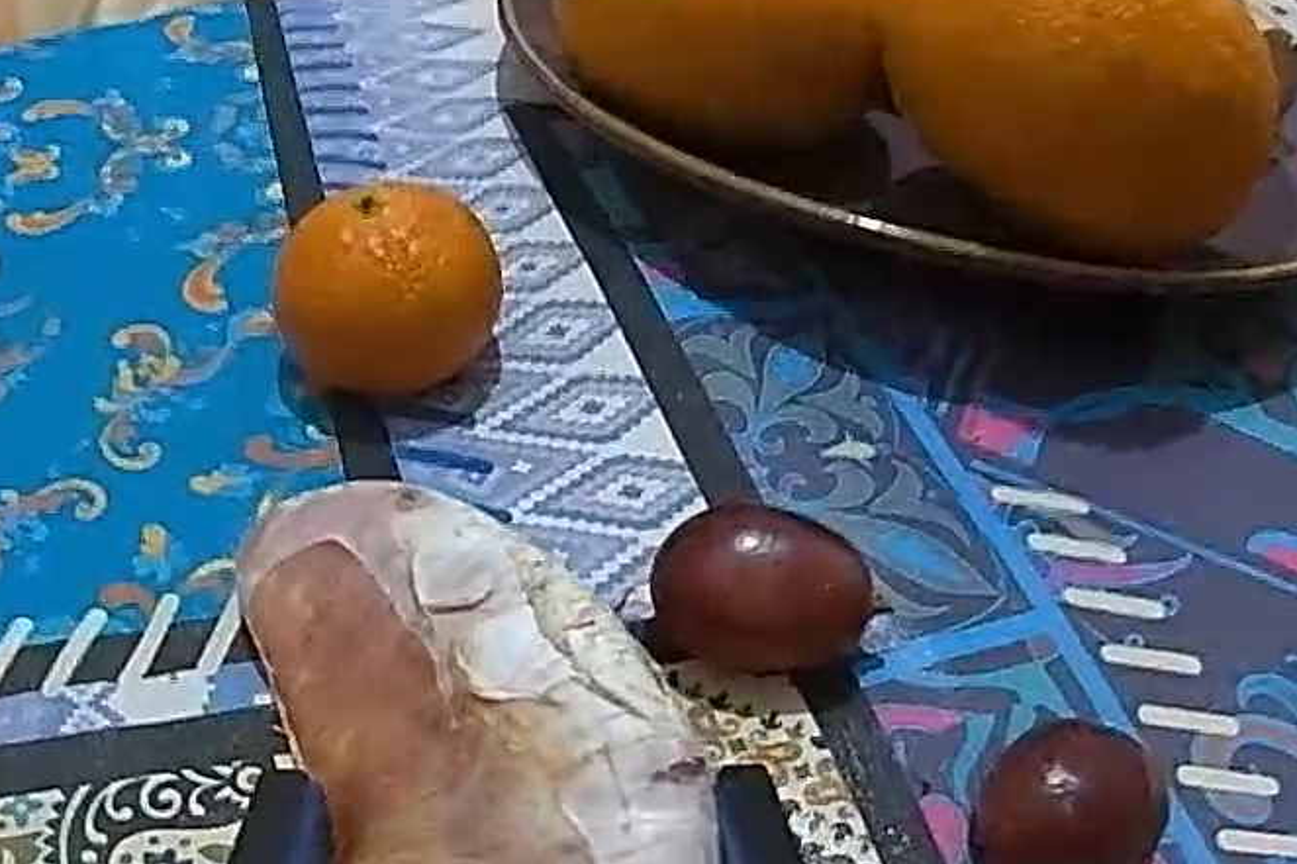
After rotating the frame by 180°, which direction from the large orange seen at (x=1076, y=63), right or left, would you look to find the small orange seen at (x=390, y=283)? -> right
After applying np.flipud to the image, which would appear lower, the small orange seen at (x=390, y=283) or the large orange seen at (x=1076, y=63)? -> the large orange
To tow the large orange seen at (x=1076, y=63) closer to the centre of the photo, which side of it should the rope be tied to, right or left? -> left
